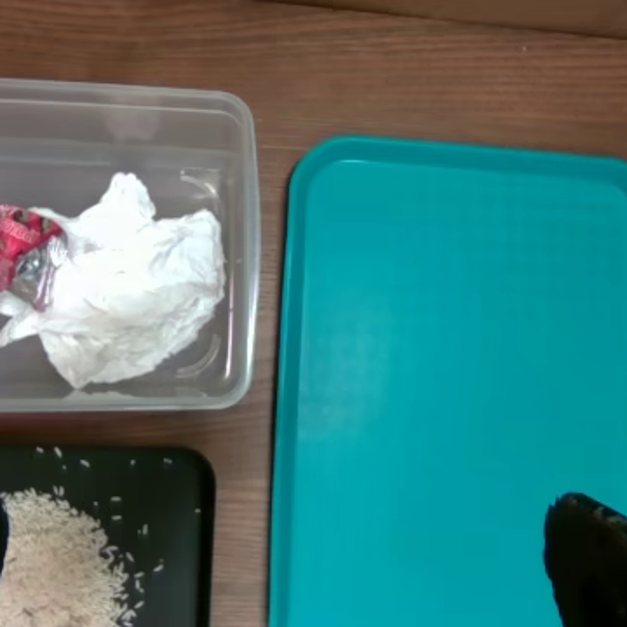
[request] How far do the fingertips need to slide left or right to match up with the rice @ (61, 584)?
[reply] Left by 14.9 centimetres
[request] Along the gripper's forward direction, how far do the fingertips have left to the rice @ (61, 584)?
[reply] 19.5 centimetres
